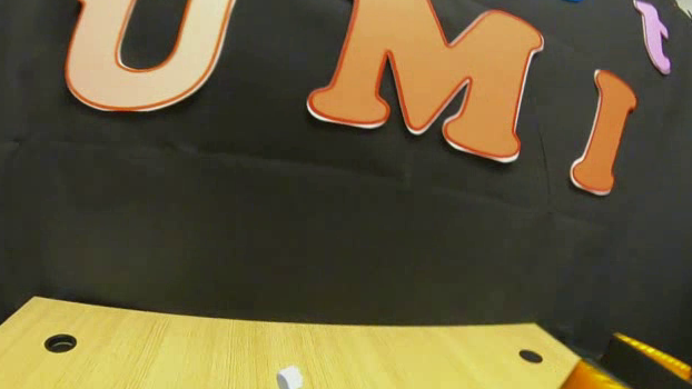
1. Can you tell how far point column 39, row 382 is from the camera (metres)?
About 0.284m.
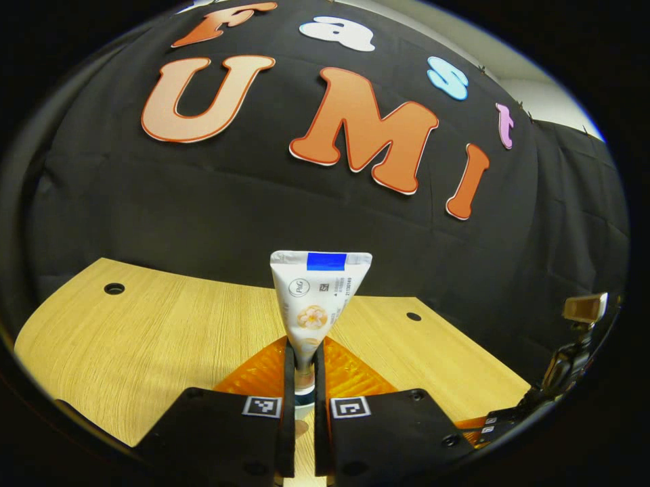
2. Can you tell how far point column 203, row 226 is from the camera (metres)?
About 0.497m.
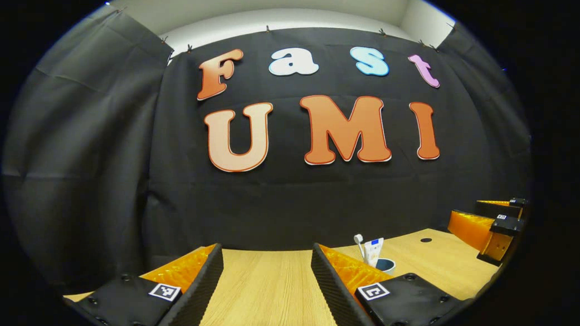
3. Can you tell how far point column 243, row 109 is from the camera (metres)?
About 0.669m.
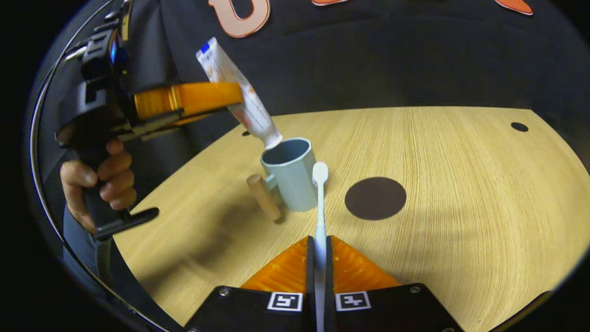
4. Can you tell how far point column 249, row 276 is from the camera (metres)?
About 0.220m.
